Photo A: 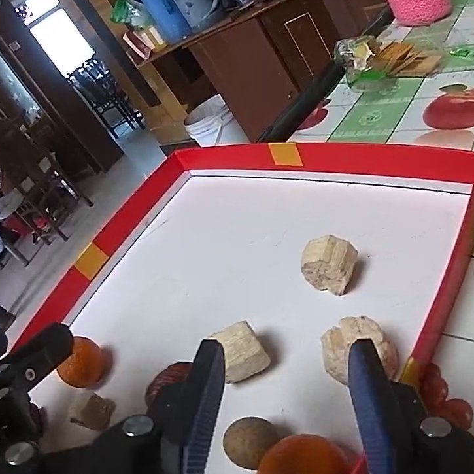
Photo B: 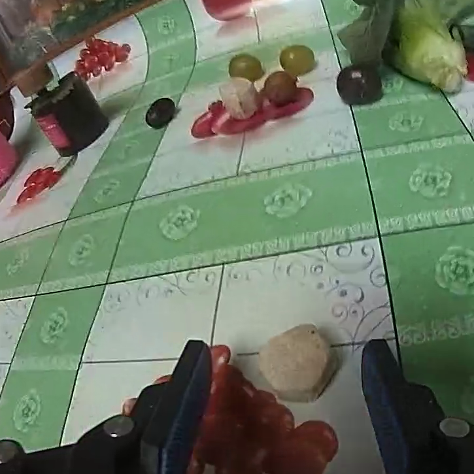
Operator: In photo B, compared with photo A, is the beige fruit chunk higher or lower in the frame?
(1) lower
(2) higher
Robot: 1
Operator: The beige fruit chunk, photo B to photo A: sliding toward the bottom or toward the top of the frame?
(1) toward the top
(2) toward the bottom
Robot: 1
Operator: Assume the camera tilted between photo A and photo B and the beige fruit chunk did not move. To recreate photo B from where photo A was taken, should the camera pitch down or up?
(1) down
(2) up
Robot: 2
